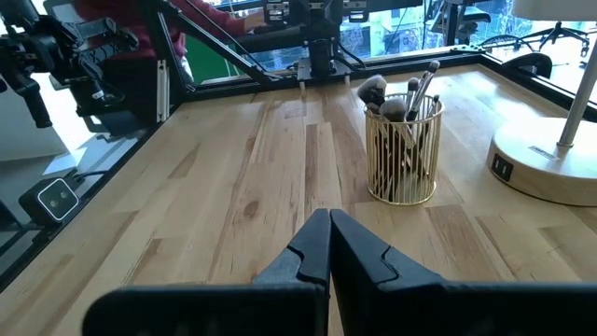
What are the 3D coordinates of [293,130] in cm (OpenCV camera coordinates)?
(-1.9, -6.7, 54.1)

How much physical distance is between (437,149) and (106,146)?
588mm

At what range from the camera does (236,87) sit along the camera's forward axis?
2.457ft

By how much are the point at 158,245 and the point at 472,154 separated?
40.8 cm

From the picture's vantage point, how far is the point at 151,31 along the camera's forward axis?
666mm

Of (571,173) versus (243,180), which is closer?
(571,173)

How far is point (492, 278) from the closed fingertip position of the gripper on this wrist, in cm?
21.8

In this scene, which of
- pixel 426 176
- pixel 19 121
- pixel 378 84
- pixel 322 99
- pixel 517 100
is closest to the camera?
pixel 378 84

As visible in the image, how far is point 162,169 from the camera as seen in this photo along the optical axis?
0.488 m

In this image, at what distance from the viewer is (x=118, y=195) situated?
441 mm

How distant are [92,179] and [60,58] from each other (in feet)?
1.276

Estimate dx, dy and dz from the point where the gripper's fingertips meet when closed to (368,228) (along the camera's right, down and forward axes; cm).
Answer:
(5.7, 4.4, 21.0)

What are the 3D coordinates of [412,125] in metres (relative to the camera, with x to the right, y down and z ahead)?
(0.103, -0.040, 0.288)

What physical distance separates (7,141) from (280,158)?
10.168ft

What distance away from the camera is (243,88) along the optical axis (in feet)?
2.450

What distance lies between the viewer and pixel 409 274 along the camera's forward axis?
0.207 feet

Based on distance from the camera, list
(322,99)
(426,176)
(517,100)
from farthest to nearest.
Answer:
(322,99)
(517,100)
(426,176)

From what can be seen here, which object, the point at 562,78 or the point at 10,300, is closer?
the point at 10,300

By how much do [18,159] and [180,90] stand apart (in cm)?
277.8

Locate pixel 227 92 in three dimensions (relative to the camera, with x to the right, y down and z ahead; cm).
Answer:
(-19.1, -18.6, 75.2)

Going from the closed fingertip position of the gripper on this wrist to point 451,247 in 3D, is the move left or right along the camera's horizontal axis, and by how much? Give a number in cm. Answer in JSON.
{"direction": "right", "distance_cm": 12.7}

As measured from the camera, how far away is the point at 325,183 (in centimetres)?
39.6

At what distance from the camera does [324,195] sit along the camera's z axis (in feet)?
1.232

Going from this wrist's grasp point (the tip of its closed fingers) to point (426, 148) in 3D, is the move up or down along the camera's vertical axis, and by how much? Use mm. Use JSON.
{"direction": "up", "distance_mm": 38}

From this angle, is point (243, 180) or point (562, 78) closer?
point (243, 180)

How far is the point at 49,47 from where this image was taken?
64.6 centimetres

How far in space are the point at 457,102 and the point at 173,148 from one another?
1.696ft
